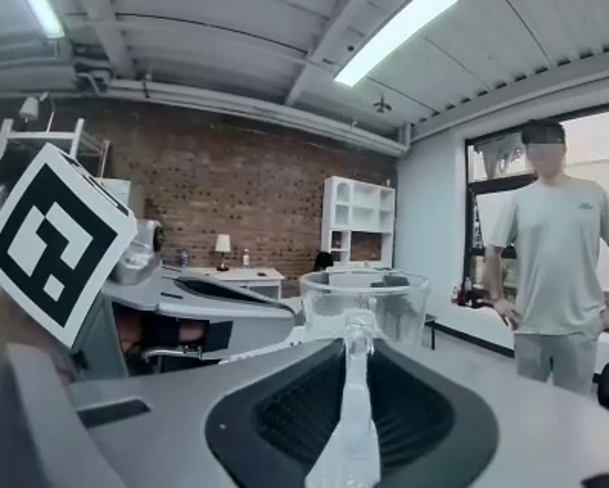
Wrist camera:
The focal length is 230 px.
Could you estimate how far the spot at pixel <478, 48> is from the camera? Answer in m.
Approximately 1.204 metres.
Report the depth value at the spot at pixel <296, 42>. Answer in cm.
Its depth is about 169.8 centimetres.
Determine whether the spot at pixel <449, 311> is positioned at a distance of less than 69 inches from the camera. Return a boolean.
false
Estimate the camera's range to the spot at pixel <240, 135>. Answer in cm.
The camera is 266.5 centimetres from the spot at pixel <240, 135>.
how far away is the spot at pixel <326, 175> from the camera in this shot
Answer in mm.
Somewhere near 3025 millimetres.
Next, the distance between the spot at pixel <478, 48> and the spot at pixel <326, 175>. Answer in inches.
Approximately 89.3 inches.
